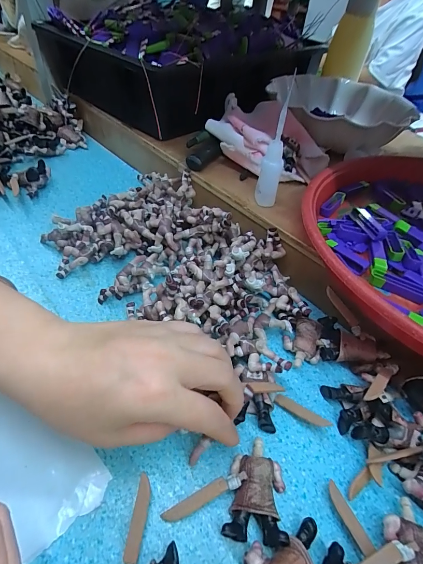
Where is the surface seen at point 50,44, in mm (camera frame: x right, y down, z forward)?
(-252, -371, 484)

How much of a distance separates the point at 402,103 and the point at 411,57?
2.871 feet

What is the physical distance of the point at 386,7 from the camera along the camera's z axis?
105.2 centimetres

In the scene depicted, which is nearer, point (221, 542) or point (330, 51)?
point (221, 542)

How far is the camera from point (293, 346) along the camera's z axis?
281 mm

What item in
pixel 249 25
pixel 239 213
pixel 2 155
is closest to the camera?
pixel 239 213

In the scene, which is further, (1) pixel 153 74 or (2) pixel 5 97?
(2) pixel 5 97

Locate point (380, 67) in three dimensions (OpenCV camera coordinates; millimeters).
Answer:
(589, -746, 1079)

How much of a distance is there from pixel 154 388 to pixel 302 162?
34.9 cm

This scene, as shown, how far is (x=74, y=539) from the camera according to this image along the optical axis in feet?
0.63

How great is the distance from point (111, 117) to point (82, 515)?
511mm

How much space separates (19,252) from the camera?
0.36 meters

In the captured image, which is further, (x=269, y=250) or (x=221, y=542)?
(x=269, y=250)

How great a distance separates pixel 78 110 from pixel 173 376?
55.8 cm

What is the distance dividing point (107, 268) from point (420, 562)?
13.41 inches

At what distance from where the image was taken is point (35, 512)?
0.648 feet

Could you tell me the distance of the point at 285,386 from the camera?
10.62 inches

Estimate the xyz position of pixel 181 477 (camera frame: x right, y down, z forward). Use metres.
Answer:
(-0.021, 0.138, 0.218)

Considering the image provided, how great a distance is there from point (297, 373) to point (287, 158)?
0.26 m

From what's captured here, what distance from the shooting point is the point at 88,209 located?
0.35 m

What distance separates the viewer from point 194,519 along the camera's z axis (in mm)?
202

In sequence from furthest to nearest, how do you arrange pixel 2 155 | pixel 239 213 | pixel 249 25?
1. pixel 249 25
2. pixel 2 155
3. pixel 239 213

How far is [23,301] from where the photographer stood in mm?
198
